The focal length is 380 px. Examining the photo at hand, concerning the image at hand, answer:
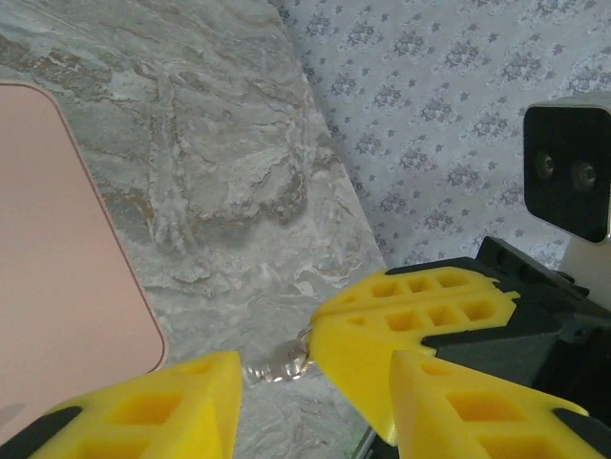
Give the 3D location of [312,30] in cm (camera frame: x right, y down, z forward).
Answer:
(0.4, -36.5, 68.0)

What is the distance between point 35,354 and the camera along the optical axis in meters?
0.172

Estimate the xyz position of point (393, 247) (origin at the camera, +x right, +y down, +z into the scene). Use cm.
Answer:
(15.8, 3.2, 70.8)

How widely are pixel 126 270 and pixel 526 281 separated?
0.670 ft

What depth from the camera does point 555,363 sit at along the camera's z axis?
0.374ft

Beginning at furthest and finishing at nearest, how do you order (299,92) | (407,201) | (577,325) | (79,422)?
(407,201) → (299,92) → (577,325) → (79,422)

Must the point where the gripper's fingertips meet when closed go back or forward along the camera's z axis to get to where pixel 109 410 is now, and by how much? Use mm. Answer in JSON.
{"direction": "back", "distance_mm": 30}

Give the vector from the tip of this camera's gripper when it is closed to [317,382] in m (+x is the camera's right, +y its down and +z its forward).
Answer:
(0.007, 0.143, 0.345)

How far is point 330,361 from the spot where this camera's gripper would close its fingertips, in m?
0.028

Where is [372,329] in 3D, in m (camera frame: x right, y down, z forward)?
(0.019, 0.030, 0.113)

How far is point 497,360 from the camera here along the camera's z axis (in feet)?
0.337

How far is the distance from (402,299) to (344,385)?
34 mm

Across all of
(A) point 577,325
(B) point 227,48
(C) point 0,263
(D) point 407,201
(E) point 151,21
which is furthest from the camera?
(D) point 407,201

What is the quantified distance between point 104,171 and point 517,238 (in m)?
0.581

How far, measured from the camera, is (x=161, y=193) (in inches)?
13.87

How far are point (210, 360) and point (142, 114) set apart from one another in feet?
1.125

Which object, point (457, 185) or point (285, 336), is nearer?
point (285, 336)

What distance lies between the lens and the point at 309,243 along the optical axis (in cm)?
50.8

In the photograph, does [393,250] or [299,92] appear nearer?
[299,92]

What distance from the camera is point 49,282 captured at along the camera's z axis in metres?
0.185

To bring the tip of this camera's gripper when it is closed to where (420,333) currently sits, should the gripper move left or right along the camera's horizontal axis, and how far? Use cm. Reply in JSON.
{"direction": "right", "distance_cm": 3.1}

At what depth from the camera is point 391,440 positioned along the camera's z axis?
10.9 cm

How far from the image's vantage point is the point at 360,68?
2.147ft

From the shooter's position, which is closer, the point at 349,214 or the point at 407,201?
the point at 349,214

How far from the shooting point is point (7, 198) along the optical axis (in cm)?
18.2

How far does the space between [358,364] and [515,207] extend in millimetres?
569
